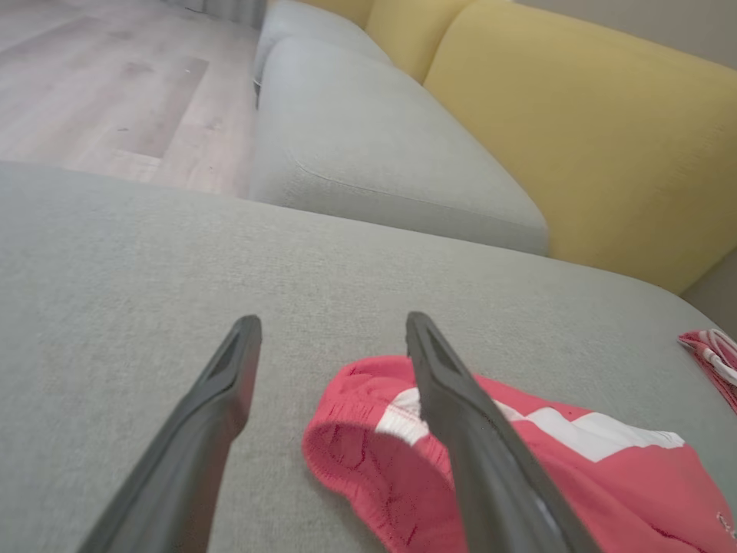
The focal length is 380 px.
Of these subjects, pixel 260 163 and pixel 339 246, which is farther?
pixel 260 163

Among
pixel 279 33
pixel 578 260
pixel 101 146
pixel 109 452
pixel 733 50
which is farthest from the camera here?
pixel 279 33

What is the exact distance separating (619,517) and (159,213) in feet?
1.242

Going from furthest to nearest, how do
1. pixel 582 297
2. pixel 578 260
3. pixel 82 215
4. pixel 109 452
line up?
pixel 578 260 > pixel 582 297 > pixel 82 215 > pixel 109 452

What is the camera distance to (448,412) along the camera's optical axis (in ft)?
0.257

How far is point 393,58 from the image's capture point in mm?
1875

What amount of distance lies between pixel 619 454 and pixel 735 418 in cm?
29.0

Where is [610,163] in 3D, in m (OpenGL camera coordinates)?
(0.457, 0.213, -0.754)

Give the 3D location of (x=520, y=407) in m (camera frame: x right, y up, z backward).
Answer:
(0.094, -0.081, -0.238)

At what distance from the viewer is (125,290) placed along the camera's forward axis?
244 mm

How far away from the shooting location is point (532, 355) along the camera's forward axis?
0.341 m

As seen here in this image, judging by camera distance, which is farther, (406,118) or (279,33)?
(279,33)

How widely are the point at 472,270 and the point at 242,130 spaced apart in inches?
52.20

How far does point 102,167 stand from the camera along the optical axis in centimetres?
96.6

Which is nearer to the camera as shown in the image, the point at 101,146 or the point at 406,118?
the point at 406,118

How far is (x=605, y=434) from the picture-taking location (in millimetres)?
252

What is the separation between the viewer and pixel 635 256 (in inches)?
29.62

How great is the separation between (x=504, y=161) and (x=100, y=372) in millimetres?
1032

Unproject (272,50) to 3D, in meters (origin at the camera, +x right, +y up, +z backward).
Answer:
(-0.354, 0.833, -1.372)

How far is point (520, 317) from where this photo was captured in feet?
1.256

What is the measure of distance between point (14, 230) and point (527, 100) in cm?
108.1

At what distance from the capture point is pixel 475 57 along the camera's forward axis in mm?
1256

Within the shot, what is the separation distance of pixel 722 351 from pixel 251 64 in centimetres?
250.8
